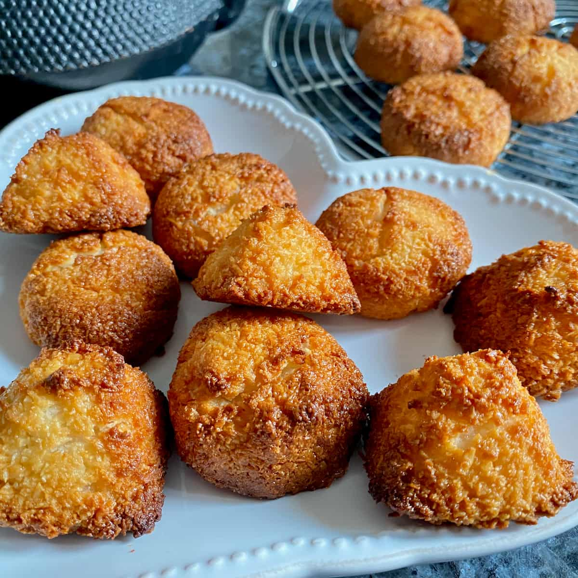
Input: From where this photo was taken, how far away is the golden brown macaroon at (265, 402)?
Output: Approximately 23.6 cm.
Input: Say how far the golden brown macaroon at (265, 402) is from the pyramid-shaped macaroon at (278, 266).
Output: Around 3.9 cm.
Input: Which is closer to the camera if you compare the spot at (199, 180) and the spot at (30, 461)?
Output: The spot at (30, 461) is nearer.
Input: depth from camera for the pyramid-shaped macaroon at (278, 266)
Output: 25.0 cm, roughly.
Input: Let me know the depth of the spot at (90, 486).
Output: Somewhere near 22.8 cm.
